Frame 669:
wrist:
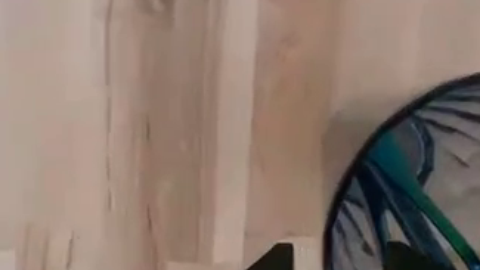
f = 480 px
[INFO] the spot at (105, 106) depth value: 27.4 centimetres
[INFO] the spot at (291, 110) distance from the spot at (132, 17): 9.8 centimetres
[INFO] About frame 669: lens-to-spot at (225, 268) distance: 28.0 centimetres
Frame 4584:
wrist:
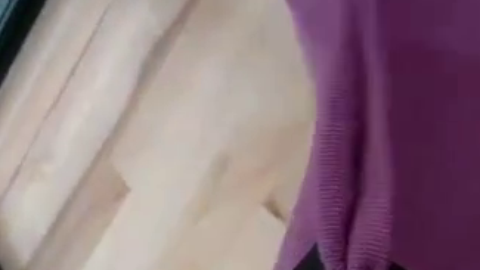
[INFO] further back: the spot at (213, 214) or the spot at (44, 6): The spot at (44, 6)
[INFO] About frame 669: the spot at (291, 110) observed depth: 26.6 centimetres
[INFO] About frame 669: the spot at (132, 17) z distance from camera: 26.8 centimetres
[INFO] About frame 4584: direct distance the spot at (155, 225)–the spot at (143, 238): 1.1 centimetres
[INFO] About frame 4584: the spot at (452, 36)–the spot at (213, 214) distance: 14.2 centimetres
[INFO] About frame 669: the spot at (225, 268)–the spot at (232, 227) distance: 2.6 centimetres
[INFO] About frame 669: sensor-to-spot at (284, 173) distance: 27.1 centimetres
